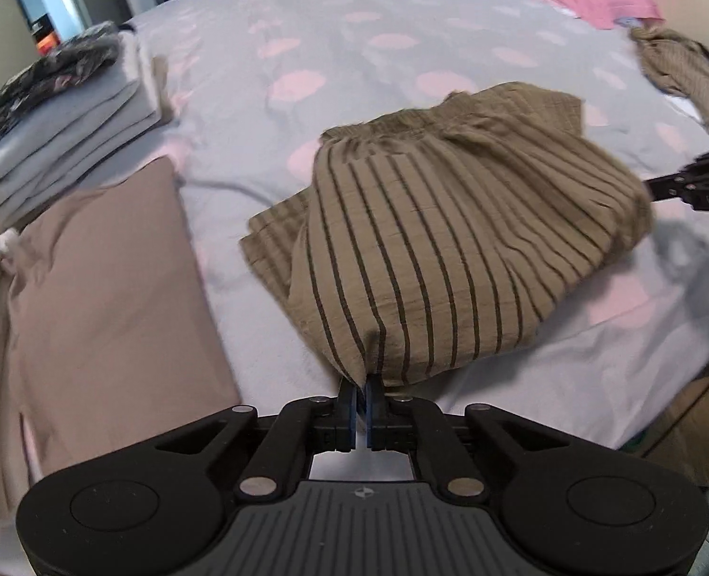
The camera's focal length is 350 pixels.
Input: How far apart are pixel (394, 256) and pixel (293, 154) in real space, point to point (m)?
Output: 0.188 m
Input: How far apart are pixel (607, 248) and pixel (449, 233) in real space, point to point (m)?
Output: 0.115 m
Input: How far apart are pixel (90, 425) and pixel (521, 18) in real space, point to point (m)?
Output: 0.925 m
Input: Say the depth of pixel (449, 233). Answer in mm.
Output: 184 mm
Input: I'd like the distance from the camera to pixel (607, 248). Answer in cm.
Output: 18.9 cm
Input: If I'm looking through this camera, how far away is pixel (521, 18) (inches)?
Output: 20.7 in
